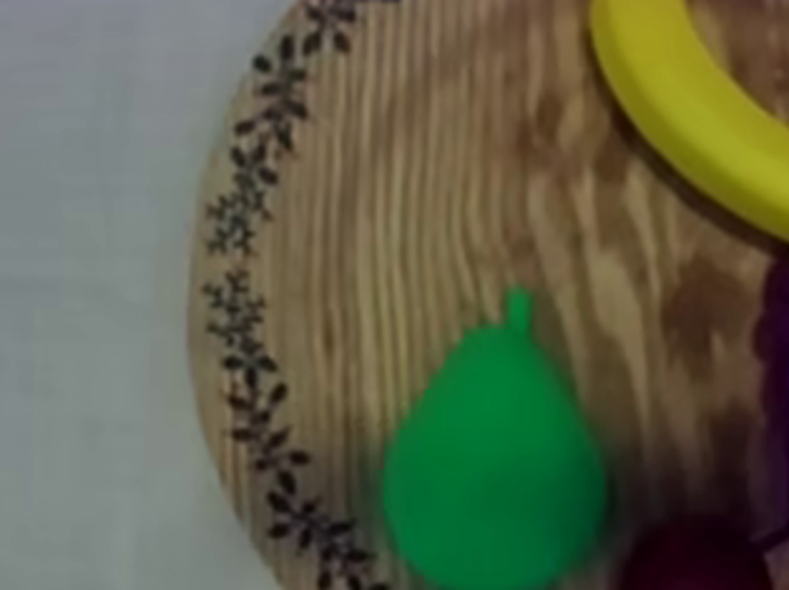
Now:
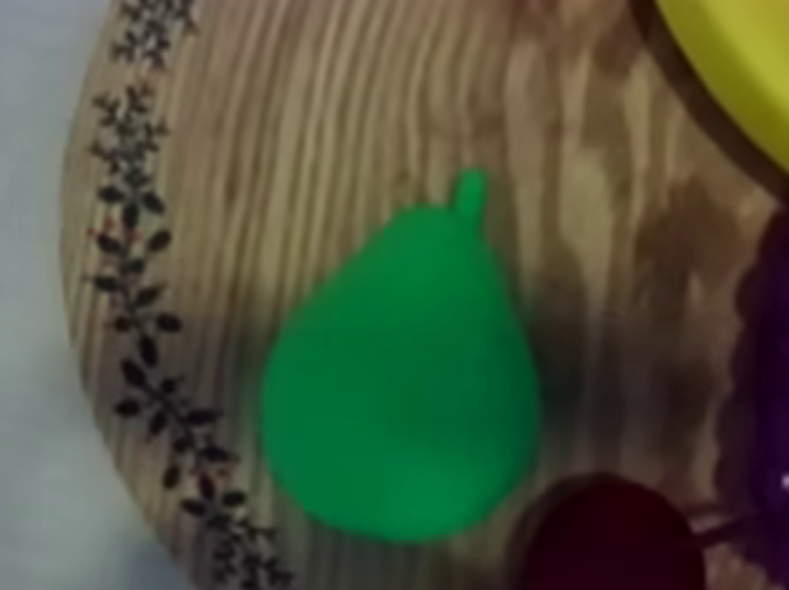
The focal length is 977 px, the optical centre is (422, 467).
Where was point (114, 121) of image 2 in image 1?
[222, 303]
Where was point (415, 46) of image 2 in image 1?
[450, 195]
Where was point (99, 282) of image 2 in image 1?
[235, 434]
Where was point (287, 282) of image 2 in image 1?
[388, 407]
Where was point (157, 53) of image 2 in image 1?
[244, 242]
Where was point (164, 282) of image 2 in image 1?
[289, 425]
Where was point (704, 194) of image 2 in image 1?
[708, 265]
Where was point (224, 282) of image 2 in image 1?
[338, 416]
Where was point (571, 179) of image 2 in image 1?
[598, 277]
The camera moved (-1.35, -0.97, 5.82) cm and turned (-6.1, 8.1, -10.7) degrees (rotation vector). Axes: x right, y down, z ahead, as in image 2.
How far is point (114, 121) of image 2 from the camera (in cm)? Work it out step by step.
Same point in image 1: (222, 303)
Lens distortion: too large to triangulate
Depth ~ 25.7 cm
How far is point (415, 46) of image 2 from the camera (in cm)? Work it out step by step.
Same point in image 1: (450, 195)
Lens distortion: too large to triangulate
Depth ~ 25.6 cm
